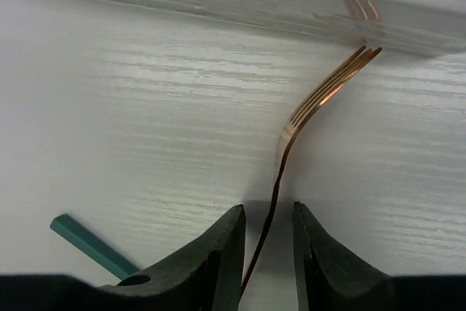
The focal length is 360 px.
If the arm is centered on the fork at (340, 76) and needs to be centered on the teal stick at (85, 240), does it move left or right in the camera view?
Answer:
left
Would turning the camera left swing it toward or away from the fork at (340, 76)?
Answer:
away from
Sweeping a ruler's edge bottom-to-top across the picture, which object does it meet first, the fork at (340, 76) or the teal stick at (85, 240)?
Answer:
the teal stick
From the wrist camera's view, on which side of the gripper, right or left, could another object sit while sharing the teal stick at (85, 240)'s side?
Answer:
left
